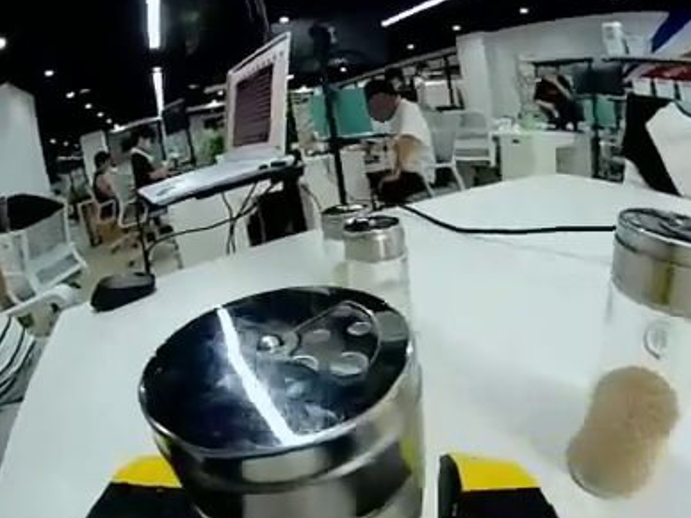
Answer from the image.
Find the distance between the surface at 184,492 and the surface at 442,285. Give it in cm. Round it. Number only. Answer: 32
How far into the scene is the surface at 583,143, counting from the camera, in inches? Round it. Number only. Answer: 127
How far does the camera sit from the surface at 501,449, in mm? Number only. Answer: 165
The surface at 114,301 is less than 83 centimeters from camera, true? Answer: yes
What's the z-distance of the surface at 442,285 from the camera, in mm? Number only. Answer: 361
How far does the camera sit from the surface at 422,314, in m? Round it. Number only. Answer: 0.31
